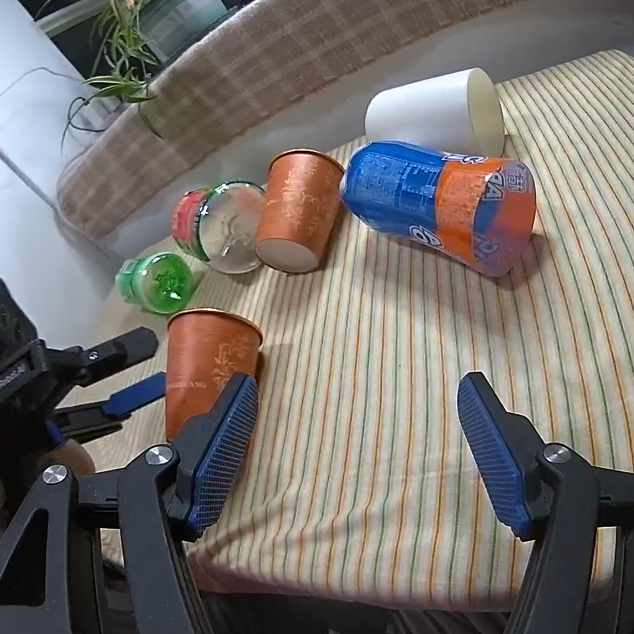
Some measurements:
Suppose the image is cut down the middle and the two halves trade places. Would the potted plant then sit in the right-hand half? Answer: yes
If this image were projected onto a see-through screen, is the potted plant on the right or left for viewers behind the screen? Answer: right
Suppose you stand behind the camera facing the same way. Which shoulder, right or left, is the white cup at (453, 111) closer to? Answer: right
Pushing it away from the image centre, which direction does the white cup at (453, 111) go: right or left? Answer: right
Would an on-camera flash light the potted plant more strongly than the white cup at (453, 111)? Answer: no
Turn the image a quarter turn anticlockwise: which of the orange paper cup at (301, 190) or the potted plant is then nearer the left-hand edge? Answer: the potted plant
